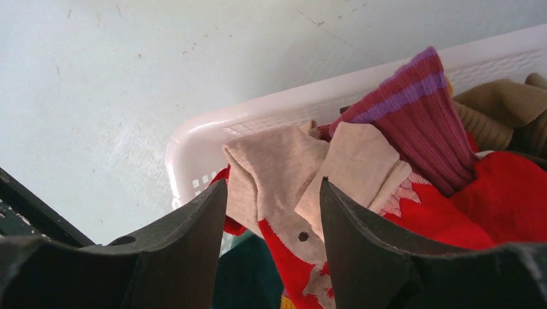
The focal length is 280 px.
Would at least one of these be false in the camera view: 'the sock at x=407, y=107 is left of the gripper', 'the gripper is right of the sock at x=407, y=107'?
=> yes
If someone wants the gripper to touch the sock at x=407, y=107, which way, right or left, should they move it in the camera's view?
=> right
